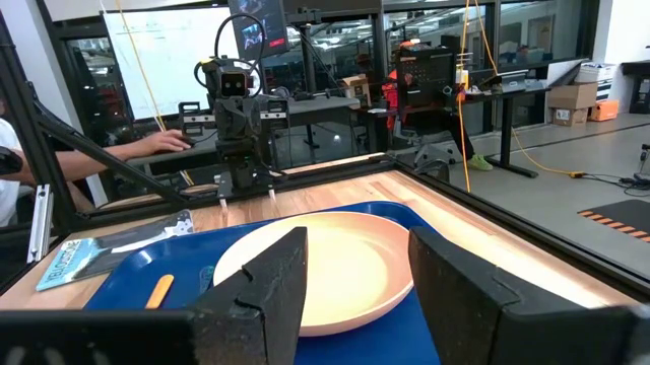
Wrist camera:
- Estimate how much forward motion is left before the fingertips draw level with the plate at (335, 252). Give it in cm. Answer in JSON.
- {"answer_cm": 30.4}
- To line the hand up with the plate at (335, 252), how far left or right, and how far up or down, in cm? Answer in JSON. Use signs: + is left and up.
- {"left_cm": 0.5, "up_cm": -20.0}
